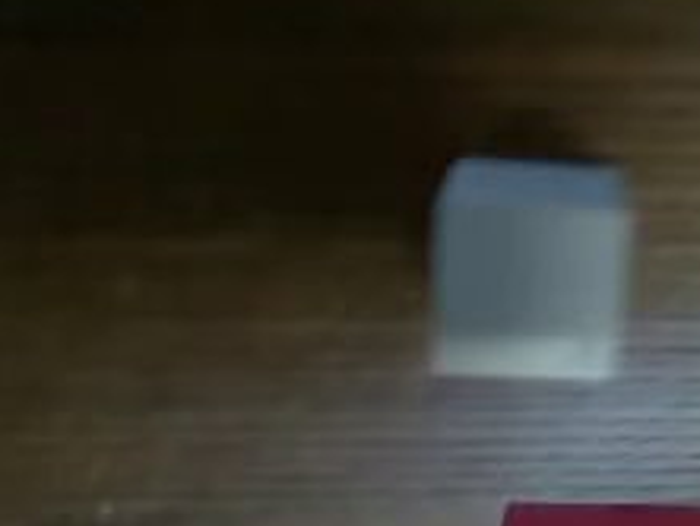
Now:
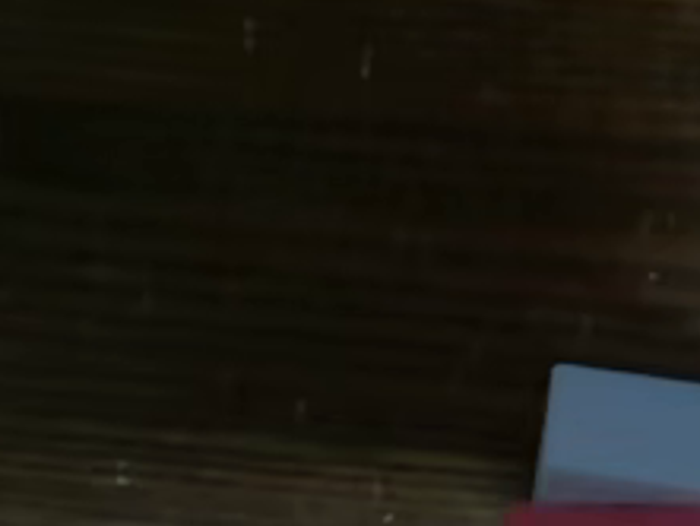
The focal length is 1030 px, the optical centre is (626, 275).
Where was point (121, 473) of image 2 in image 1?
[128, 280]
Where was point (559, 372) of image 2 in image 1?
[455, 170]
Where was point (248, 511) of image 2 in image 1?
[231, 303]
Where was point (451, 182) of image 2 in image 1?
[364, 21]
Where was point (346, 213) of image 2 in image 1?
[286, 52]
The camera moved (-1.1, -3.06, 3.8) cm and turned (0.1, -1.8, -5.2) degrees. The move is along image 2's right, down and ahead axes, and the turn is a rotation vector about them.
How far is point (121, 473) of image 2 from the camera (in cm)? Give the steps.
In image 1: (128, 280)
Lens distortion: small
Without the rotation = (128, 280) rotated by (-0.1, 1.8, 5.2) degrees = (169, 239)
Parallax in y = 239 - 473 = -234 px
Pixels from centre = 239 - 275 = -36 px
Depth = (focal length * move down - pixels from centre * move ahead) / parallax = (1030 * (-3.06) - (-36) * 3.8) / (-234) = (-3151.8 - (-136.8)) / (-234) = -3015 / (-234) = 12.9 cm
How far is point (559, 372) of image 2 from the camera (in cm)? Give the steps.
In image 1: (455, 170)
Lens distortion: small
Without the rotation = (455, 170) rotated by (-0.1, 1.8, 5.2) degrees = (498, 159)
Parallax in y = 159 - 372 = -213 px
Pixels from centre = 159 - 275 = -116 px
Depth = (focal length * move down - pixels from centre * move ahead) / parallax = (1030 * (-3.06) - (-116) * 3.8) / (-213) = (-3151.8 - (-440.8)) / (-213) = -2711 / (-213) = 12.7 cm
